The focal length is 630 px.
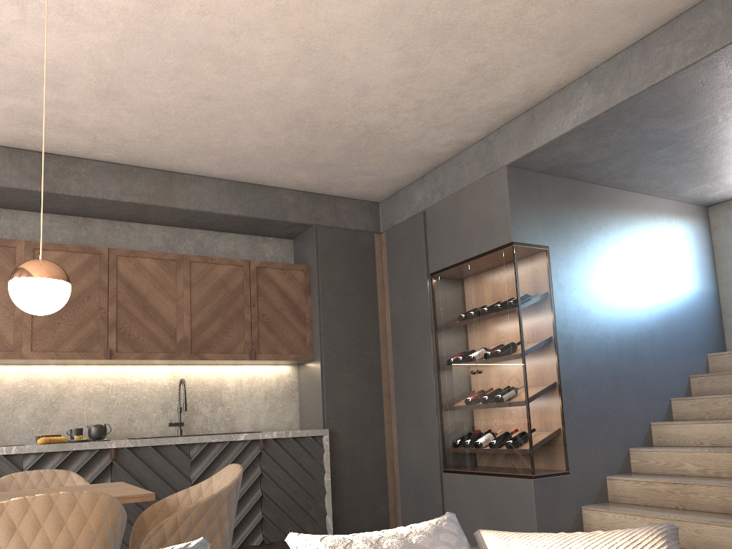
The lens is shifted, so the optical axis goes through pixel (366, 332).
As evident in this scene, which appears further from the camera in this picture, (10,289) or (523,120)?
(523,120)

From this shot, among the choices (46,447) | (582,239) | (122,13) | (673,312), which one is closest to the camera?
(122,13)

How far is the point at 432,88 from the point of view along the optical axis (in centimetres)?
398

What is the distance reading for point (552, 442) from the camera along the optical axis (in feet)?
14.2

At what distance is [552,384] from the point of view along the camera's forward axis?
14.5ft

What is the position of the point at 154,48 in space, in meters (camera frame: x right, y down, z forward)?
(-1.15, -1.54, 3.42)

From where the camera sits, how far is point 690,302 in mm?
5351

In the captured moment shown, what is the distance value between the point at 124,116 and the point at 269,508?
3.03 meters

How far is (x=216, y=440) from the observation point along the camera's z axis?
4796 mm

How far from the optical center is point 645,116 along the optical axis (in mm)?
3859

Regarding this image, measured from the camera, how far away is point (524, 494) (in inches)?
168

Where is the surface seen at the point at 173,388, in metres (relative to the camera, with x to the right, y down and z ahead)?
(-1.61, 0.47, 5.28)

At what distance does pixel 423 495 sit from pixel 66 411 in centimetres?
290

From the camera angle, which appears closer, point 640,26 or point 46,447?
point 640,26

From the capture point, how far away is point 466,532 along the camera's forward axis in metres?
4.77

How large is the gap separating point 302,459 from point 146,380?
1429 millimetres

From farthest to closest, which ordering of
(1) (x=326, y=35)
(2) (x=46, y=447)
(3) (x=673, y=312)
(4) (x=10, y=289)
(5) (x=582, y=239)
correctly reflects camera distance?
(3) (x=673, y=312)
(5) (x=582, y=239)
(2) (x=46, y=447)
(1) (x=326, y=35)
(4) (x=10, y=289)

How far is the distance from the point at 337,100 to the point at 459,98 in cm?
80

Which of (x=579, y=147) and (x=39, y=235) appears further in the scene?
(x=39, y=235)

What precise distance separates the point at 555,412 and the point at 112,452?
311 cm

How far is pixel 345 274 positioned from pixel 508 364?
6.14 ft

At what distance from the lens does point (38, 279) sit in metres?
2.58

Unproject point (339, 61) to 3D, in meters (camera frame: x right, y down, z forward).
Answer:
(-0.15, -1.56, 3.64)
